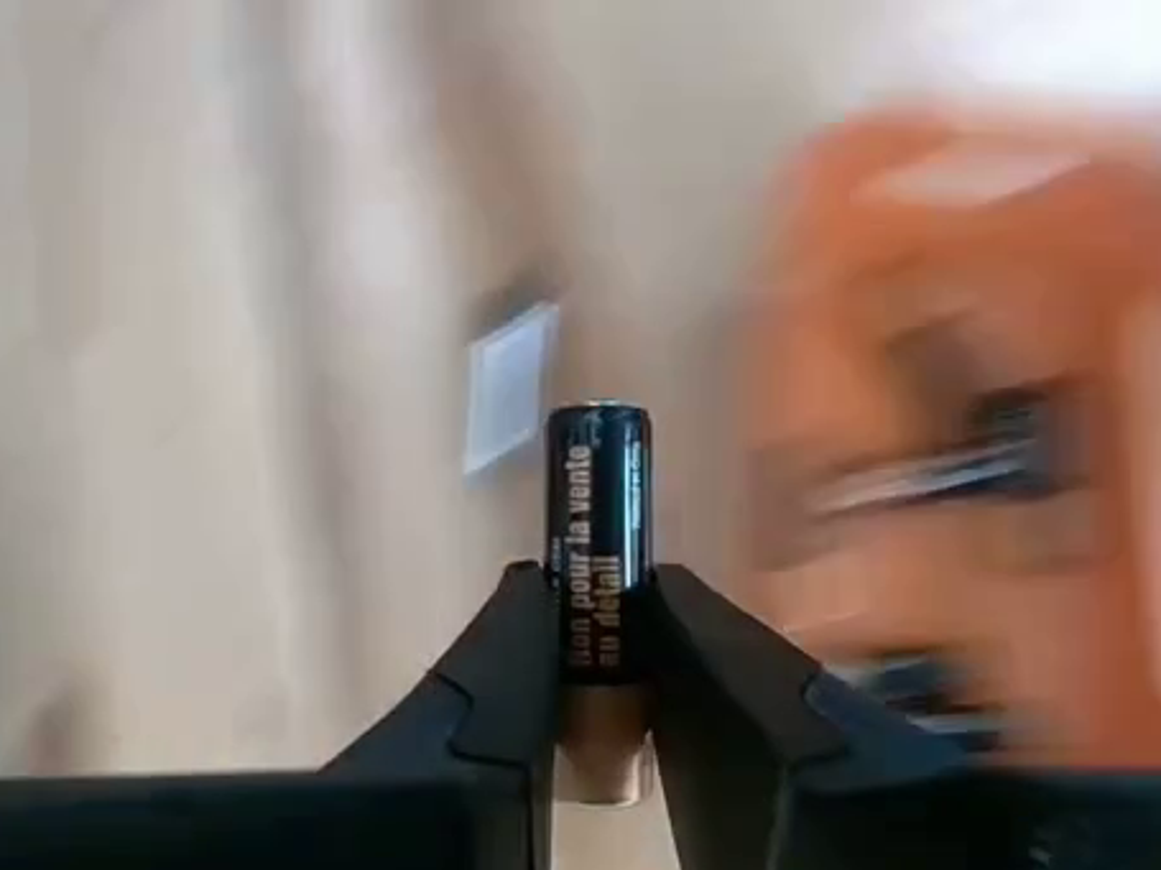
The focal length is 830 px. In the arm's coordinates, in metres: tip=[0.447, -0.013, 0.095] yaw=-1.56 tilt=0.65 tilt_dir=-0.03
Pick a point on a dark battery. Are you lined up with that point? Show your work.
Dark battery: at (595, 542)
Where the gripper would land if it went straight down: (604, 604)
Offset right in the image: about -0.002 m
Offset up in the image: about 0.005 m
Image right, in the arm's axes = (cos(yaw), sin(yaw)) = (cos(-1.56), sin(-1.56)) = (0.011, -1.000)
Image up, in the arm's axes = (-sin(yaw), cos(yaw)) = (1.000, 0.011)
Move = offset right * image right + offset up * image up = -0.002 * (0.011, -1.000) + 0.005 * (1.000, 0.011) = (0.005, 0.002) m
New position = tip + move = (0.447, -0.013) + (0.005, 0.002) = (0.452, -0.011) m
Length of the move = sqrt(0.005^2 + 0.002^2) = 0.005 m
Lined up (within 0.02 m)? 0.005 < 0.02, so yes
